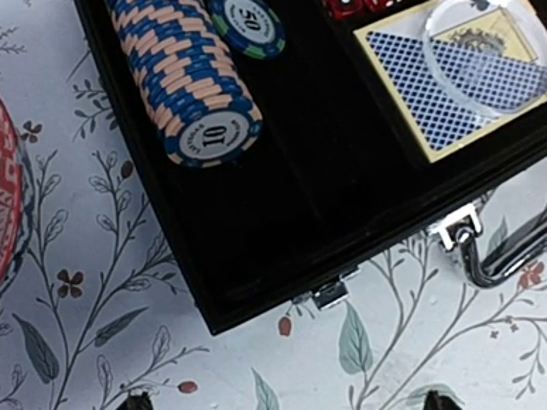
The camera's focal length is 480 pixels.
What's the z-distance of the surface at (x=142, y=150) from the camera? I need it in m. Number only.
0.176
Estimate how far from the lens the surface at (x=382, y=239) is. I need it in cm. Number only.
17.2
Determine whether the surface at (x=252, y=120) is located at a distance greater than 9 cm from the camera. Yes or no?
yes
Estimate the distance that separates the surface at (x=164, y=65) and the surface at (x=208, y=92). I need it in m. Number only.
0.020
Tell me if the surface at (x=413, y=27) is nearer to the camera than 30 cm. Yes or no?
yes
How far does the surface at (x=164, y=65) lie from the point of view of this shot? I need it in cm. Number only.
16.9
